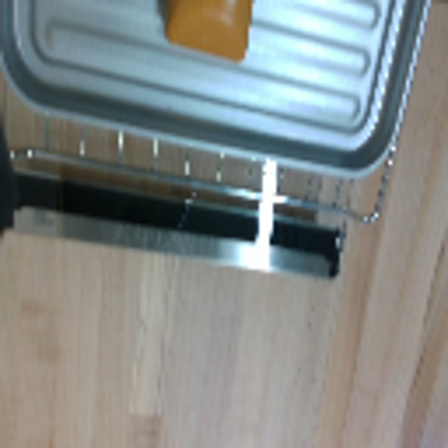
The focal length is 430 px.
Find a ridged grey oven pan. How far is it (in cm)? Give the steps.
Location: (323, 85)
Edges: (19, 87), (407, 87)
Apparent size = 407 - 19 = 388 px
Physical size: about 28.3 cm
Distance = focal length * physical size / apparent size = 430 * 28.3 / 388 = 31.4 cm
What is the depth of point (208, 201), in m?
0.390
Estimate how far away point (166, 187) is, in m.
0.384
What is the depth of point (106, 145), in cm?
36.3
